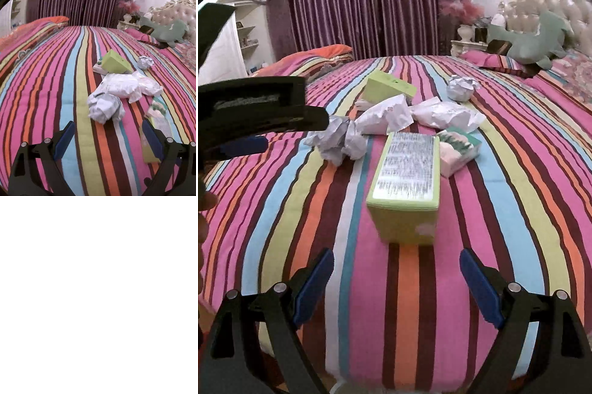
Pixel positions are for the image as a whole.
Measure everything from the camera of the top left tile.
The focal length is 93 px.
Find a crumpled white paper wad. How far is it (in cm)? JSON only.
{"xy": [105, 106], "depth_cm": 14.5}
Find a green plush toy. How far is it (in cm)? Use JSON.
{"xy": [167, 32], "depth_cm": 62.5}
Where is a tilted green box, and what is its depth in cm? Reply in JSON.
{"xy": [116, 63], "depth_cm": 24.3}
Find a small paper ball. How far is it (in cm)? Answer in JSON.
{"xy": [144, 62], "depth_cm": 33.6}
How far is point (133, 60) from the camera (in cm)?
40.5
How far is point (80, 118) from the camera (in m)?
0.187
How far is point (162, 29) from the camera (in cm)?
68.0
